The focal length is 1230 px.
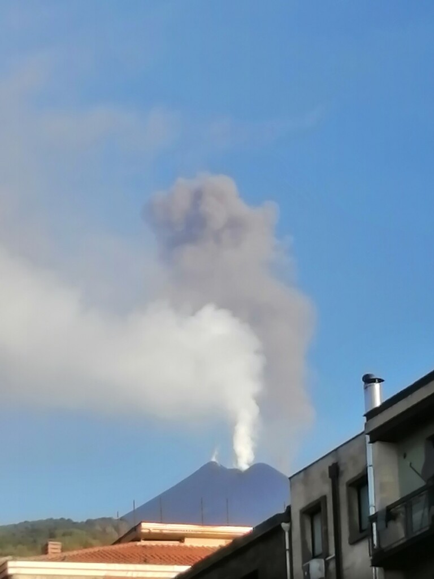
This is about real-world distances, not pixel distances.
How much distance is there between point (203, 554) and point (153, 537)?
4.83 metres

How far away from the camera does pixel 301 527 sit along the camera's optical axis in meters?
37.1

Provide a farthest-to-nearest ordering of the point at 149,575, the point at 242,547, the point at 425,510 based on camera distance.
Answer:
the point at 149,575 > the point at 242,547 > the point at 425,510

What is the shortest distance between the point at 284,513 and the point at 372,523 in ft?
17.8

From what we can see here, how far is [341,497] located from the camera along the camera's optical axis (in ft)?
116

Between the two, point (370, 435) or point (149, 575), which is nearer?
point (370, 435)

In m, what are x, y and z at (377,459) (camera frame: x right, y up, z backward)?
(4.40, -4.68, -33.78)

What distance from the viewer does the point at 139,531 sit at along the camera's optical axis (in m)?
63.7

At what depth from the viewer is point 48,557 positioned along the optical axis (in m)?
62.1

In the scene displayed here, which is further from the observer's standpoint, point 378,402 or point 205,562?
point 205,562

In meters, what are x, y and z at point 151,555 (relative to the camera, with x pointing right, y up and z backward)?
(-3.11, -12.69, -58.72)

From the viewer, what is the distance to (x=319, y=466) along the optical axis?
121 feet

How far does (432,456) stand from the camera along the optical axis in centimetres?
3253

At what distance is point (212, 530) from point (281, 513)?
980 inches

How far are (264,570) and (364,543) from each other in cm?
632

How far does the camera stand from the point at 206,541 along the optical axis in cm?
6275

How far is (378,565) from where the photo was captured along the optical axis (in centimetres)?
3272

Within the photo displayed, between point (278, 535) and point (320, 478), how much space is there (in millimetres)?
3343

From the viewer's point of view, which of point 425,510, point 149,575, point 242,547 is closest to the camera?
point 425,510

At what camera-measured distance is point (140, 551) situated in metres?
59.8

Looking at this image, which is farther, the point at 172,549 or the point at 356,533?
the point at 172,549

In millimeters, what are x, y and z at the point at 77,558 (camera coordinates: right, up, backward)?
(-6795, -13055, -59781)

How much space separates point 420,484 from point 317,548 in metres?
5.07
